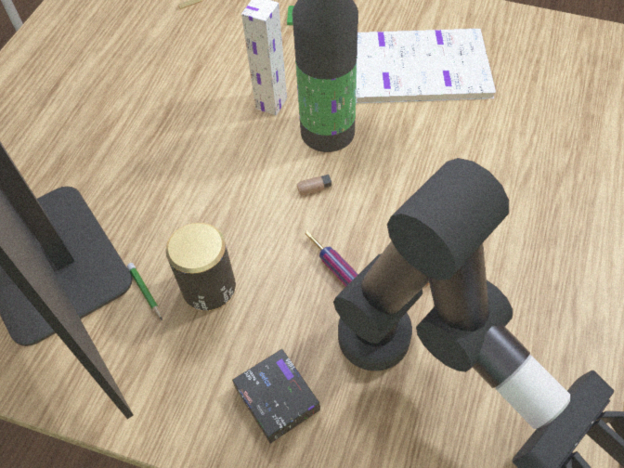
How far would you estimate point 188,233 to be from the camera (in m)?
0.85

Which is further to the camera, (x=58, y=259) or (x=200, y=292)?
(x=58, y=259)

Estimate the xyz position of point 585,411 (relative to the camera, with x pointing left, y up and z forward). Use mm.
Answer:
(-283, -184, 686)

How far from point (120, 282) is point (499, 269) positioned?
0.52 m

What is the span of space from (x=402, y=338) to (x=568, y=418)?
0.756 ft

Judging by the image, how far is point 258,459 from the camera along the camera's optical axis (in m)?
0.81

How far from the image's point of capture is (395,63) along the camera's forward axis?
1.14 m

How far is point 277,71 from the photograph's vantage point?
1.05 meters

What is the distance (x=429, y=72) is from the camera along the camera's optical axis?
44.47 inches

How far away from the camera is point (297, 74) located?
3.158 feet

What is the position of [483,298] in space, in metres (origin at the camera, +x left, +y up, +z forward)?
(-0.168, -0.063, 0.653)

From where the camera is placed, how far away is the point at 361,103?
3.663 feet

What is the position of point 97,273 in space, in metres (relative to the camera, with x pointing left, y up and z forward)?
(0.296, -0.054, 0.942)

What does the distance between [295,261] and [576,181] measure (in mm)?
447

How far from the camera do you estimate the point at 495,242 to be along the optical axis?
95.9cm

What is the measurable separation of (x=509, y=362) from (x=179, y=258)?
0.41 meters

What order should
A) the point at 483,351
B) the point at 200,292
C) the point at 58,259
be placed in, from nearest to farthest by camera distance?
1. the point at 483,351
2. the point at 200,292
3. the point at 58,259

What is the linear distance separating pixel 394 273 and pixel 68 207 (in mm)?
567

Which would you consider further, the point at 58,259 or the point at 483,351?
the point at 58,259

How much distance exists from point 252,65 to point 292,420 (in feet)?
1.76

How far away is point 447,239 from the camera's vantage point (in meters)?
0.53

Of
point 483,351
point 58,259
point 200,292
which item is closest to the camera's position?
point 483,351
